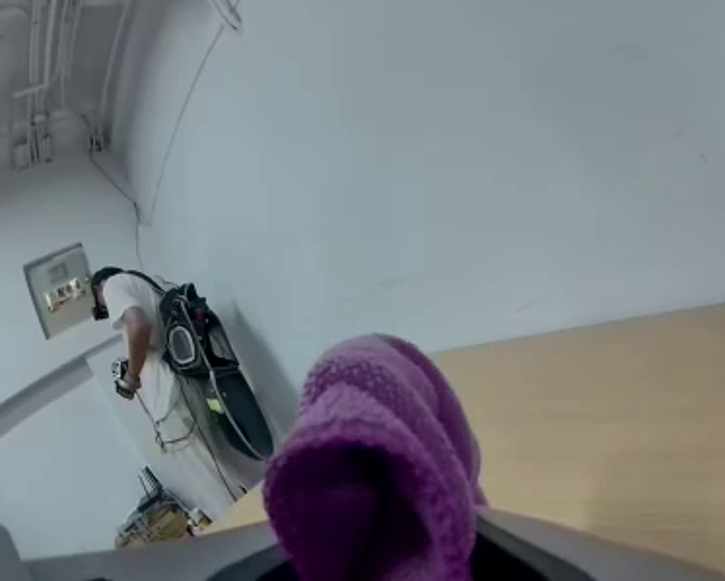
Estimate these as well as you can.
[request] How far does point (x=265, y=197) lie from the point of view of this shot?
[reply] 108.2cm
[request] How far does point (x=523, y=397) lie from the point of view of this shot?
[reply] 37.4cm
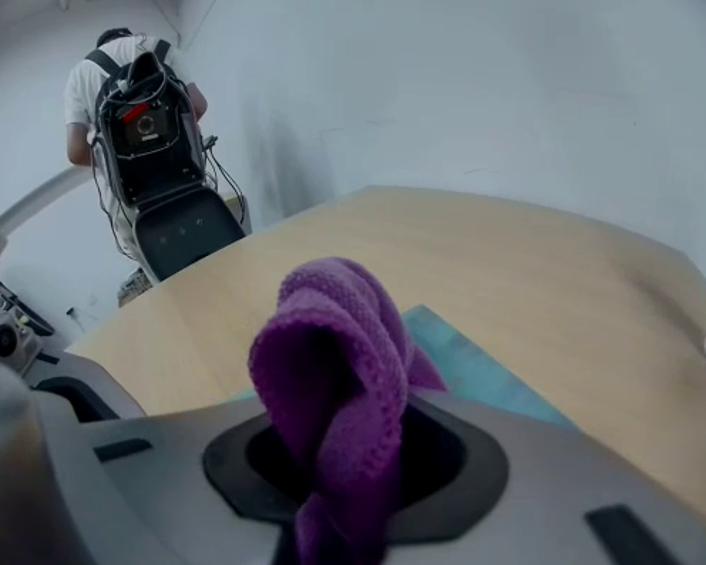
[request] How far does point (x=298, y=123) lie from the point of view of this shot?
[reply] 84.1cm
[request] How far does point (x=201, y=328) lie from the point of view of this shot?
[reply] 23.4cm
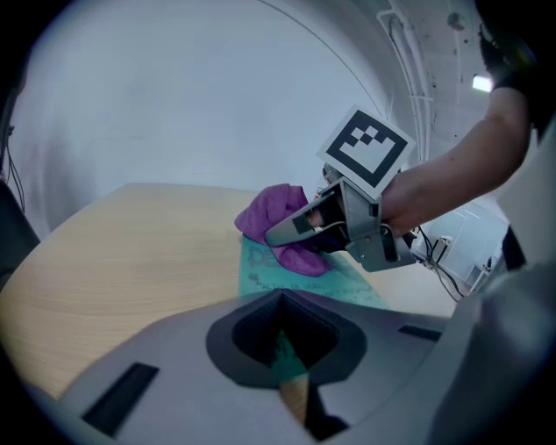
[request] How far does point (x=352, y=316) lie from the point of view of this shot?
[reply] 5.8cm
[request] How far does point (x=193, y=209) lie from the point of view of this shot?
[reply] 34.9cm
